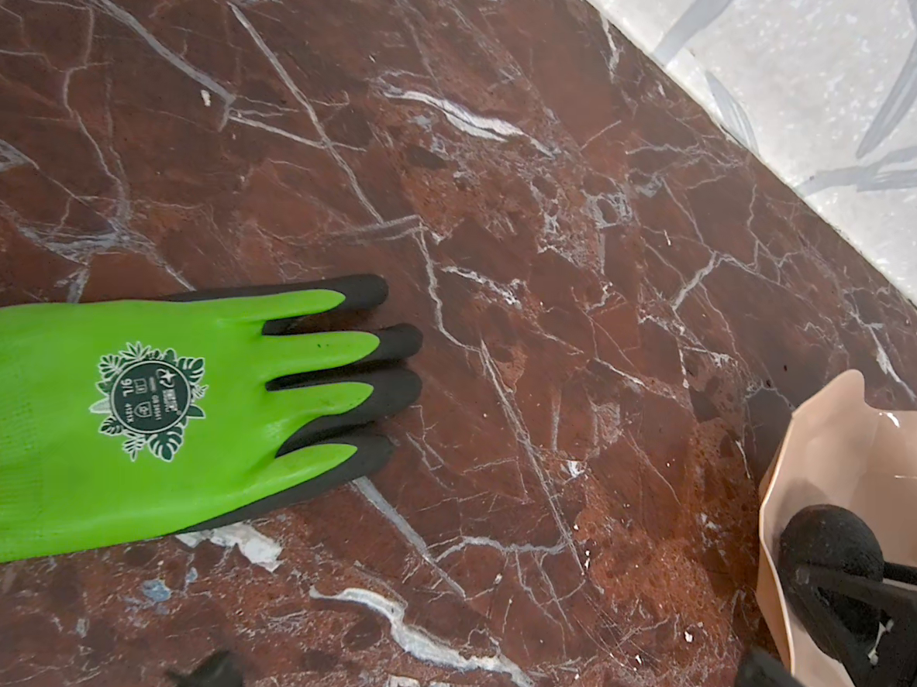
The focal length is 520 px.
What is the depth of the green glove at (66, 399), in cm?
19.2
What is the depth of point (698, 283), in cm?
41.9
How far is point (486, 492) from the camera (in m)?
0.29
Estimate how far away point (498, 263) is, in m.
0.34
